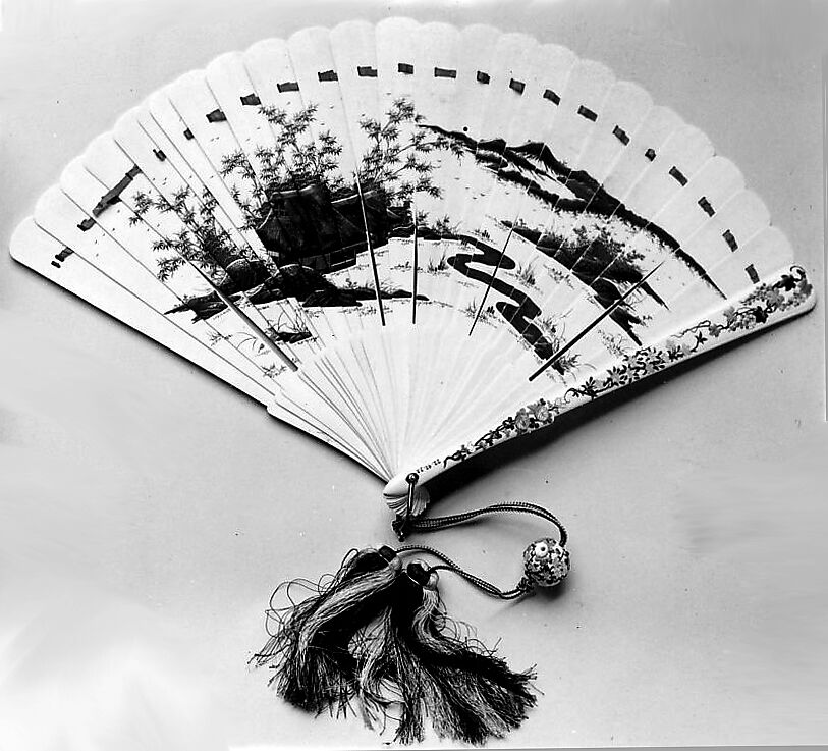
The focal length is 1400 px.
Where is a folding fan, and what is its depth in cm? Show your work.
Pixel: (415, 238)
Edge pixels: (30, 220), (806, 275)
Size in pixels = √((806 - 30)² + (275 - 220)²) = 778 px
Physical size ≈ 45.4 cm
Distance = focal length × physical size / size in pixels = 1400 × 45.4 / 778 = 81.7 cm
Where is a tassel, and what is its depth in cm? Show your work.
Pixel: (406, 641)
Edge pixels: (257, 665), (565, 574)
Size in pixels = √((565 - 257)² + (665 - 574)²) = 321 px
Physical size ≈ 18.2 cm
Distance = focal length × physical size / size in pixels = 1400 × 18.2 / 321 = 79.4 cm
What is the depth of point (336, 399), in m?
0.81
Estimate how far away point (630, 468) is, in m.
0.82
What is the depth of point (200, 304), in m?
0.82
